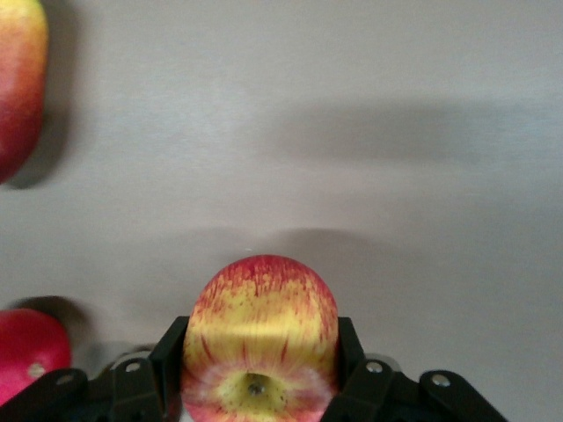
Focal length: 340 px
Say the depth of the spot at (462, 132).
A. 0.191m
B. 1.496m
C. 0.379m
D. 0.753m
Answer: A
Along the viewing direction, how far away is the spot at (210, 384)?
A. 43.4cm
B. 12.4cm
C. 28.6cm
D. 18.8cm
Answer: B
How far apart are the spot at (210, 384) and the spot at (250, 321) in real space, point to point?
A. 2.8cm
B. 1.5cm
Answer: A
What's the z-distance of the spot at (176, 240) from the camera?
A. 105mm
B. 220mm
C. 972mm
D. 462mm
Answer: B
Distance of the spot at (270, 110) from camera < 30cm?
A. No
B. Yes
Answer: B
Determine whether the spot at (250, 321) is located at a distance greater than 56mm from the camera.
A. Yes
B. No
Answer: A
